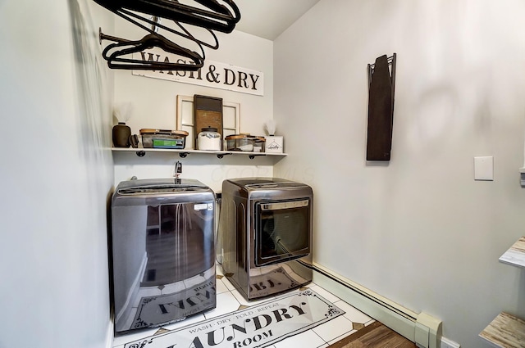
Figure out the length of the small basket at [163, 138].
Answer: 0.33 metres.
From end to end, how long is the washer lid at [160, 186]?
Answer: 0.60 metres.
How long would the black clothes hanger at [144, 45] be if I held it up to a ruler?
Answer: 0.46 metres.
